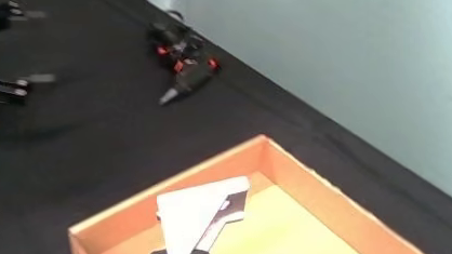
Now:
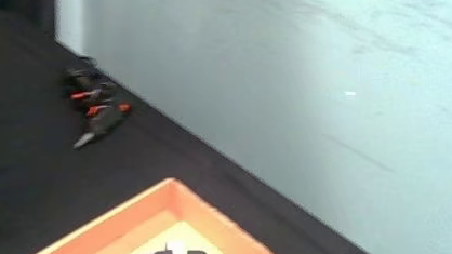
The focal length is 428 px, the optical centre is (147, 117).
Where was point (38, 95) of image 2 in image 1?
[122, 52]
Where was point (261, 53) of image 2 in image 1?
[373, 6]
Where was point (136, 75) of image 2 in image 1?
[228, 38]
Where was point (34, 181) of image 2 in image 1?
[114, 136]
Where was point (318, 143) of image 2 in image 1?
[443, 109]
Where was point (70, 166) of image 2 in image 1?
[153, 123]
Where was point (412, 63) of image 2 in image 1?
out of view
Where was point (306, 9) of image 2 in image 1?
out of view
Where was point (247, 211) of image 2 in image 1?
[353, 178]
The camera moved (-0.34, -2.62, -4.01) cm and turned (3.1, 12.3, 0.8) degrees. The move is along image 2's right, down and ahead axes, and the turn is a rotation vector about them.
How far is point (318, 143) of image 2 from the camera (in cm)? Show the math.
Same point in image 1: (443, 109)
Lens distortion: small
Without the rotation = (443, 109) rotated by (-3.1, -12.3, -0.8) degrees = (323, 129)
Disparity in y = 129 - 143 = -14 px
Pixels from centre = 129 - 117 = 12 px
Depth = (focal length × move down - pixels from centre × move ahead) / disparity = (428 × (-2.62) - 12 × (-4.01)) / (-14) = (-1121.36 - (-48.12)) / (-14) = -1073.24 / (-14) = 76.7 cm
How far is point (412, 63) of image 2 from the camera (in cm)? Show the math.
Same point in image 1: out of view, so can't triangulate
Depth ≈ 61.6 cm
